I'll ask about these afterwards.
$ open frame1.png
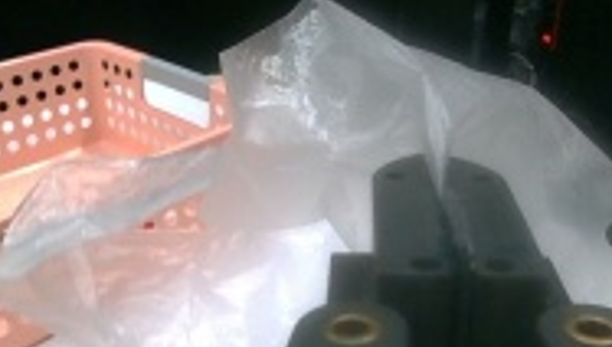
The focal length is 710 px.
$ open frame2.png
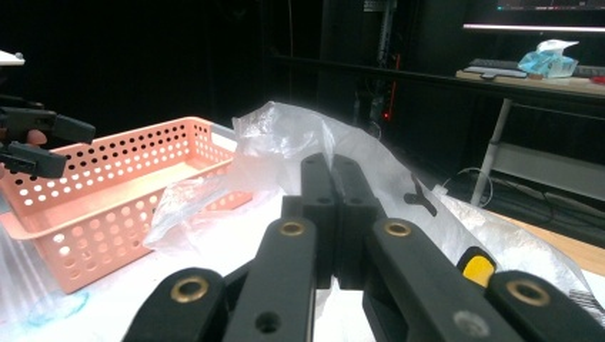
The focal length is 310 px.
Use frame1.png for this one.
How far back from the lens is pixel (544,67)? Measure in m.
Roughly 2.02 metres.
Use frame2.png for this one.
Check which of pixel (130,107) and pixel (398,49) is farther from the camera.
Pixel (398,49).
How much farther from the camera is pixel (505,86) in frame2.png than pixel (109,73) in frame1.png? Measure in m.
0.34 metres.
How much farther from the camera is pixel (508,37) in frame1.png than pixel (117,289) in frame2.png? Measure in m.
1.68 metres.
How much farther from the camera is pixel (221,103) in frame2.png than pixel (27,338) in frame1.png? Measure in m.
1.13 metres.
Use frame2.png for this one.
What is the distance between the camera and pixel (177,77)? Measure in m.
Roughly 1.26 metres.
